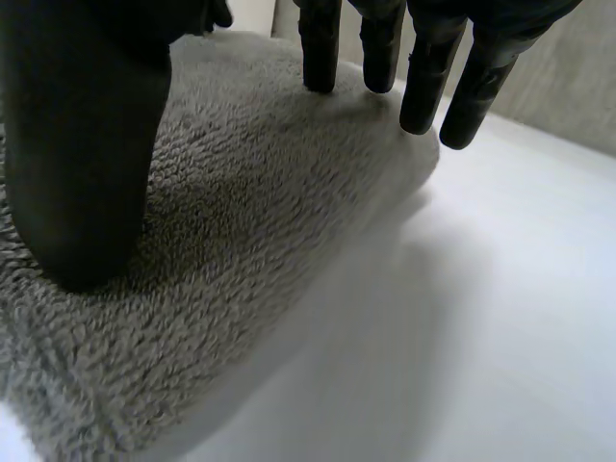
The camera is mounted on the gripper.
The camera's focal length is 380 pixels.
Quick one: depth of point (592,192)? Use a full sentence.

From the viewpoint of this photo, point (592,192) is 40.4 centimeters away.

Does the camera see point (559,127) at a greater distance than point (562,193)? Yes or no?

Yes

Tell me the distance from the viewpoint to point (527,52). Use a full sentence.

Along the camera's viewing axis, point (527,52) is 55.2 centimeters out.

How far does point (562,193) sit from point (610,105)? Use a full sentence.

distance from point (610,105) to point (562,193) is roughly 22.8 centimeters

